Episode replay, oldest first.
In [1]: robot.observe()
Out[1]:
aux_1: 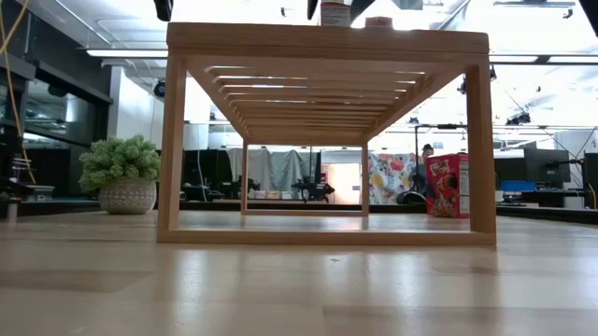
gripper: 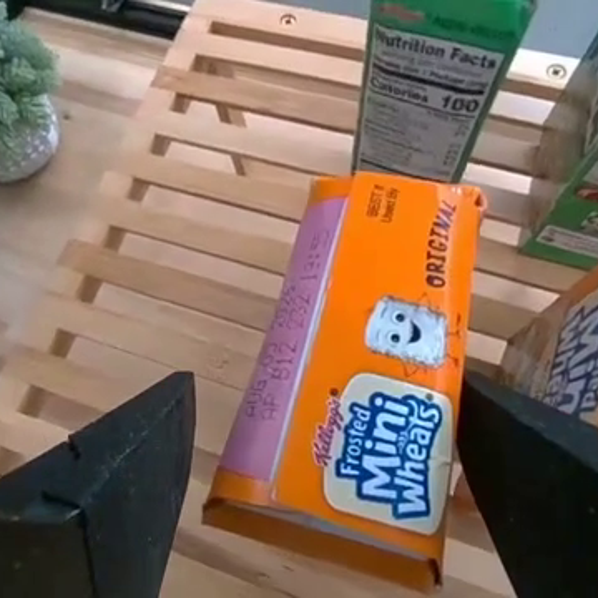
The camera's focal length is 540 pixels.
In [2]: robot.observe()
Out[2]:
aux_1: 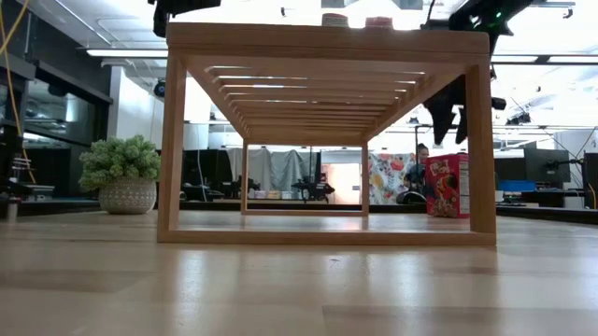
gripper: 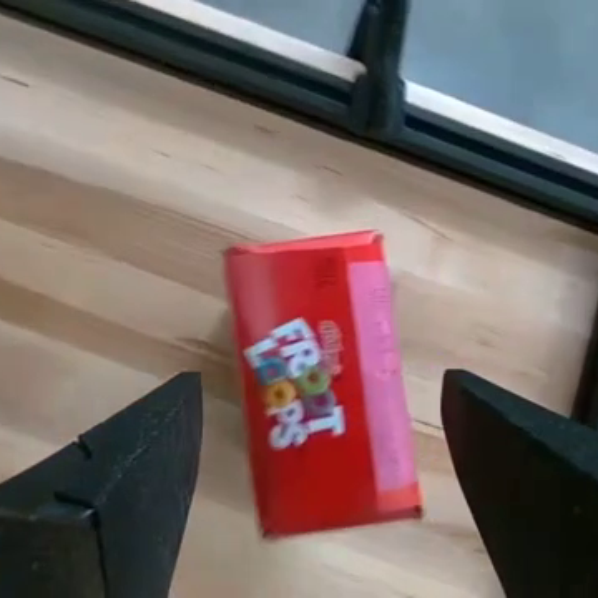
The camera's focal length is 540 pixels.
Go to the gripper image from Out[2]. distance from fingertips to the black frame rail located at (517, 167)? 0.214 m
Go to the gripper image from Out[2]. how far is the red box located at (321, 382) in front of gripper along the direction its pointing 0.020 m
